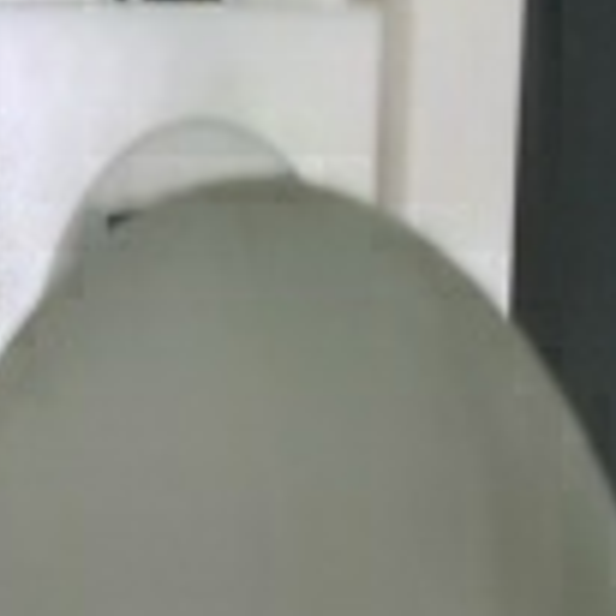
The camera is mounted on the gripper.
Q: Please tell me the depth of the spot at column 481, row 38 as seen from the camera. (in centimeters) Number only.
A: 17.5
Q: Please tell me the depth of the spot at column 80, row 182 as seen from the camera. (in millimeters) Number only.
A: 130
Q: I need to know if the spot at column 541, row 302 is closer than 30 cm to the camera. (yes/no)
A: Yes
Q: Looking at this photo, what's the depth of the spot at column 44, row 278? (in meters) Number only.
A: 0.131
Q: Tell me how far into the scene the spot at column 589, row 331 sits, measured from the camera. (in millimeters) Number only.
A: 222
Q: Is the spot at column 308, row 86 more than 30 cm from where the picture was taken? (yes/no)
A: No
